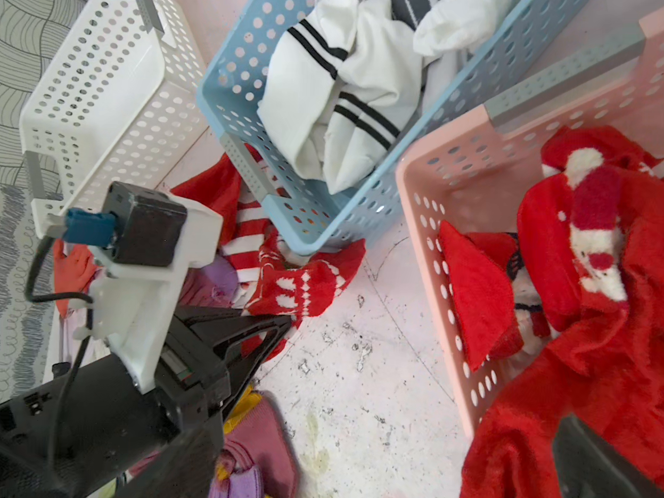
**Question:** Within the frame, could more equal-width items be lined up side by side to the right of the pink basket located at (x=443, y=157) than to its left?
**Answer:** No.

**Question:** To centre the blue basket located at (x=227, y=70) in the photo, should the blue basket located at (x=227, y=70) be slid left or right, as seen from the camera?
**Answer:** Right.

